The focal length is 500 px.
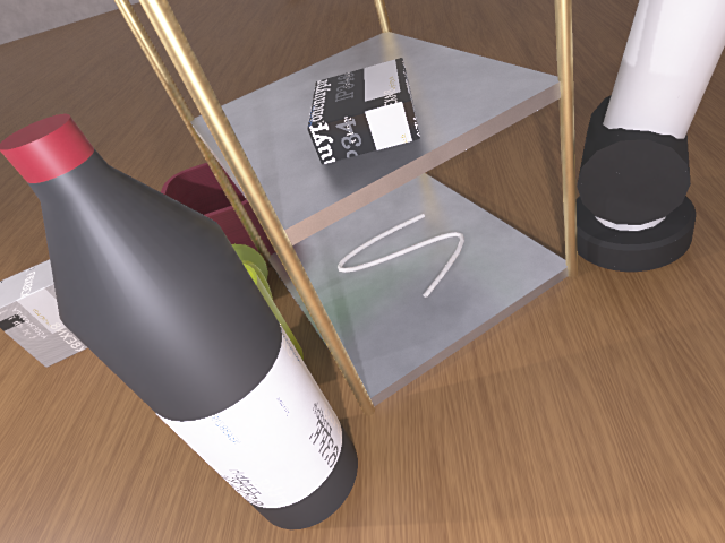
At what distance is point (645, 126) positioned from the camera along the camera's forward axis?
15.18 inches

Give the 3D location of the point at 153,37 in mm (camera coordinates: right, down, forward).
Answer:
(-817, -920, 2044)

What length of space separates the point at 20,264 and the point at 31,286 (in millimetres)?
333

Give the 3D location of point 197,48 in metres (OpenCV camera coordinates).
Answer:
(-0.539, -0.737, 1.700)

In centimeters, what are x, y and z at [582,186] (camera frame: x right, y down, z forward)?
(19.6, -7.6, 42.9)

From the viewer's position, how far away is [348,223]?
0.648 meters

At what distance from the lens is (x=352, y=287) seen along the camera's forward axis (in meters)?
0.551

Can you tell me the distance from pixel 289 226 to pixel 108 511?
0.320m

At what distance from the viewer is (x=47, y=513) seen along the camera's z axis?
470 mm

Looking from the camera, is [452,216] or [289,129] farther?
[452,216]

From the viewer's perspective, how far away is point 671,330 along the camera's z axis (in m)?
0.405

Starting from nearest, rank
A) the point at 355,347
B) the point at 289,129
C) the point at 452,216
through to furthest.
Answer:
the point at 289,129 → the point at 355,347 → the point at 452,216

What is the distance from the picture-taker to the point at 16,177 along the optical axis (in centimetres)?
120.9

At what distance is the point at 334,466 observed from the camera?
14.51 inches

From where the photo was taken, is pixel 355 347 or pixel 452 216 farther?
pixel 452 216

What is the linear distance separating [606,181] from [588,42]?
0.607 metres

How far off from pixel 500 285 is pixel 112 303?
353 mm

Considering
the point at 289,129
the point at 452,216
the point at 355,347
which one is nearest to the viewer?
the point at 289,129

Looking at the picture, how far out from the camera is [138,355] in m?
0.250

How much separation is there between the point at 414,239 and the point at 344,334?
0.150 m

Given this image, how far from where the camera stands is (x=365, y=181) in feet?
1.094

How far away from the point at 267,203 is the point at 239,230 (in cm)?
34.7
